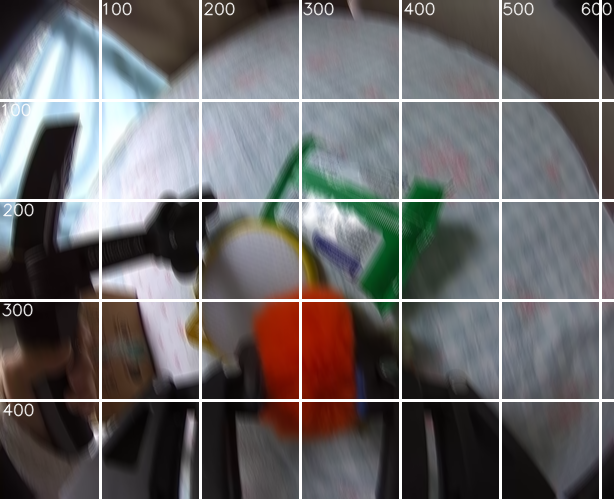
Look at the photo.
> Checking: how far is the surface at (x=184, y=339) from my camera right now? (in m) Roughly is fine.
Approx. 0.21 meters
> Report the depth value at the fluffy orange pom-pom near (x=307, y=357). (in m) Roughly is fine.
Approx. 0.08 meters
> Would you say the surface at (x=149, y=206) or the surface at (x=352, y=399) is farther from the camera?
The surface at (x=149, y=206)
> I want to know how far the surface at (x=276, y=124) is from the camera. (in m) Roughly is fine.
Approx. 0.20 meters
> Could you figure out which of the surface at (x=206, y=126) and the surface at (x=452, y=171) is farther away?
The surface at (x=206, y=126)
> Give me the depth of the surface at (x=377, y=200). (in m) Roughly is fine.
Approx. 0.11 meters
